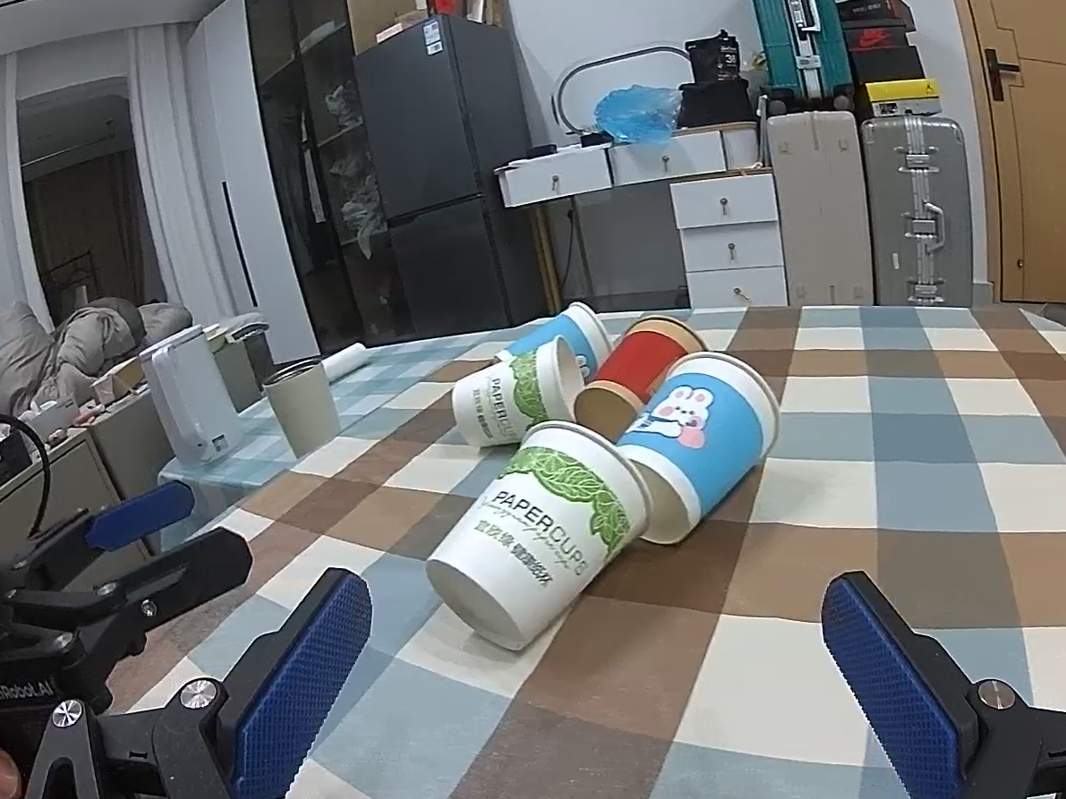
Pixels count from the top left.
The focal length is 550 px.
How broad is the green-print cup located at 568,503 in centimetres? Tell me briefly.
Looks like 6.0cm.

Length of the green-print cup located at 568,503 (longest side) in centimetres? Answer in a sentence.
It comes to about 10.3cm.

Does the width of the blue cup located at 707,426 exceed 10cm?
no

